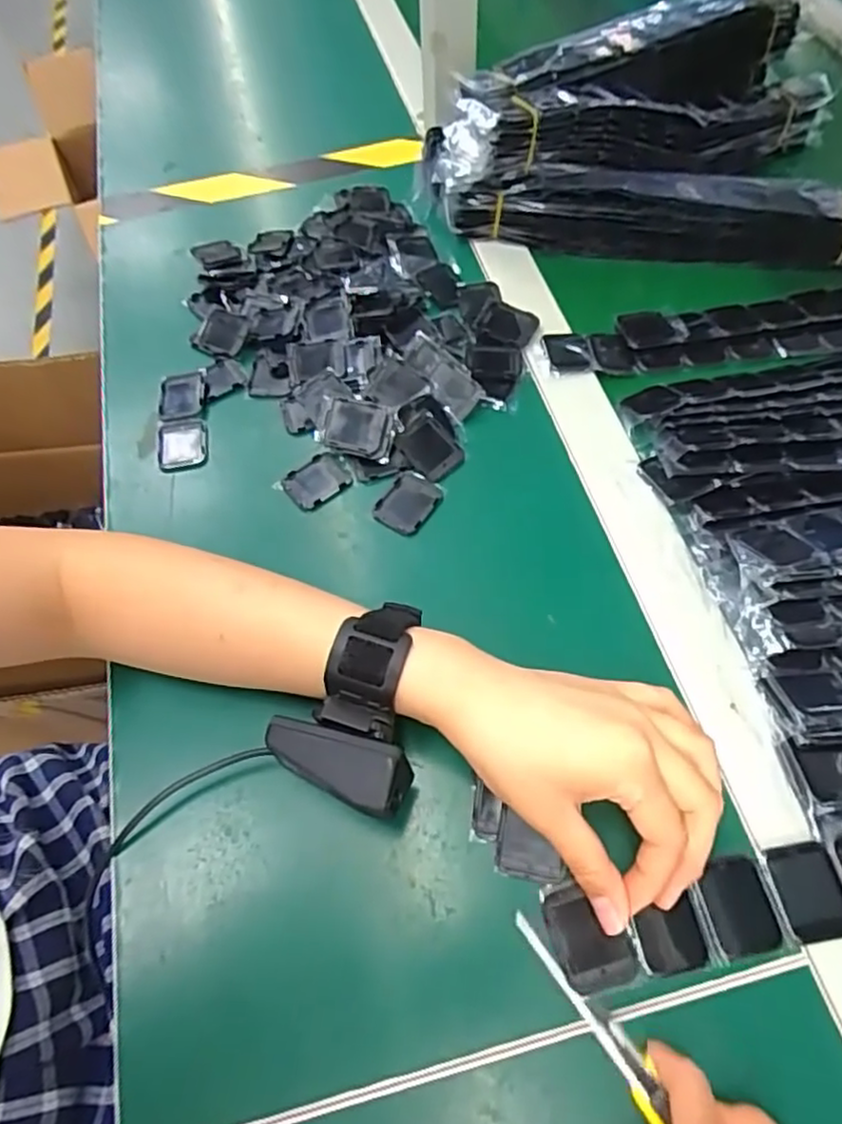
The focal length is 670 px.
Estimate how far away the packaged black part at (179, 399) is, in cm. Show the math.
Edge pixels: (181, 374), (181, 420)
Actual size ≈ 3.3 cm
Size in the image = 420 - 374 = 46 px
Depth = focal length · actual size / size in the image = 670 · 3.3 / 46 = 48.1 cm
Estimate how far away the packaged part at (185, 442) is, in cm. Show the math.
Edge pixels: (181, 421), (181, 471)
Actual size ≈ 3.4 cm
Size in the image = 471 - 421 = 50 px
Depth = focal length · actual size / size in the image = 670 · 3.4 / 50 = 45.6 cm
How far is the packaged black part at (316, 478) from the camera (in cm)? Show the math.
Edge pixels: (289, 498), (345, 462)
Actual size ≈ 4.3 cm
Size in the image = √((345 - 289)² + (498 - 462)²) = 67 px
Depth = focal length · actual size / size in the image = 670 · 4.3 / 67 = 43.0 cm
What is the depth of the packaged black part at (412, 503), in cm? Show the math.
Edge pixels: (427, 479), (388, 529)
Actual size ≈ 3.9 cm
Size in the image = √((427 - 388)² + (529 - 479)²) = 63 px
Depth = focal length · actual size / size in the image = 670 · 3.9 / 63 = 41.5 cm
